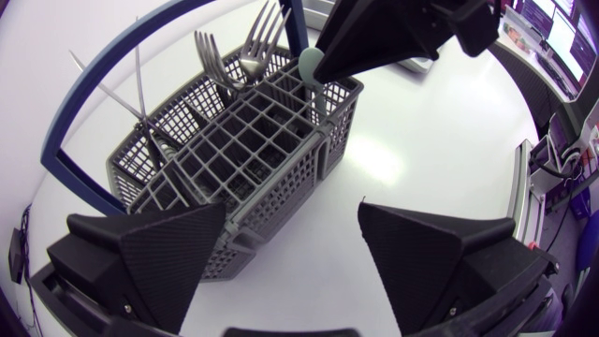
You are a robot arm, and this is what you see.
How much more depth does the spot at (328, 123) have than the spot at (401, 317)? 95 mm.
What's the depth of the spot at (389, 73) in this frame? 349 mm.
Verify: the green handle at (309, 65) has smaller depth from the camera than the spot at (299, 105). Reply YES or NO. YES.
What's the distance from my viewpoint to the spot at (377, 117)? 298 mm.
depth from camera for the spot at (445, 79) 339 mm.
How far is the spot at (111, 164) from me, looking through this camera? 157 mm.
